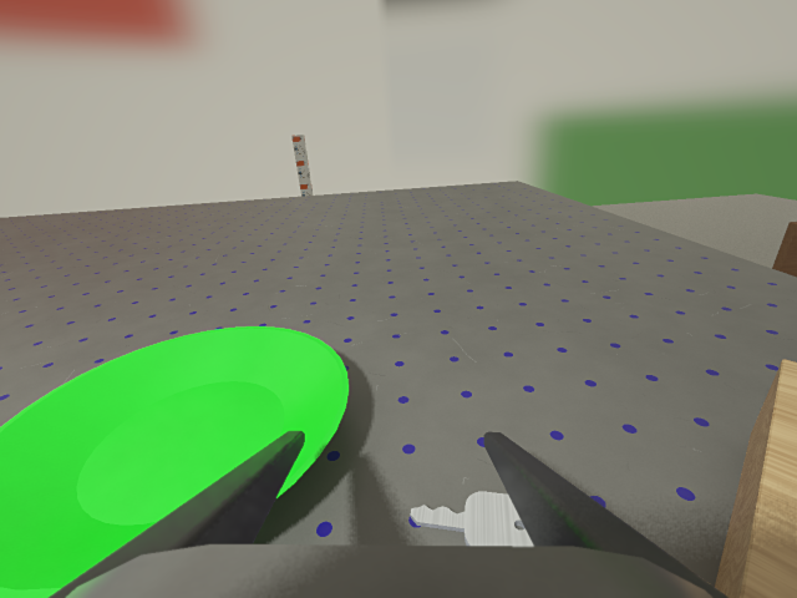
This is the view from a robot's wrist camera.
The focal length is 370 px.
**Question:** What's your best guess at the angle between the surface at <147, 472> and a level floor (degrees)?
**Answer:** 0°

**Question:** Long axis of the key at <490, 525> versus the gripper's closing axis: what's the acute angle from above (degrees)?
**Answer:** 11°

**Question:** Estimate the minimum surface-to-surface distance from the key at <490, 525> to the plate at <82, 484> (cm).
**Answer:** 4 cm

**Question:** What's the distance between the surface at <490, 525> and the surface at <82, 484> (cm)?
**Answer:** 18 cm

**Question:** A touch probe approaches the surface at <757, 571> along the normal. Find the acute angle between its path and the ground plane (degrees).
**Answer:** 90°

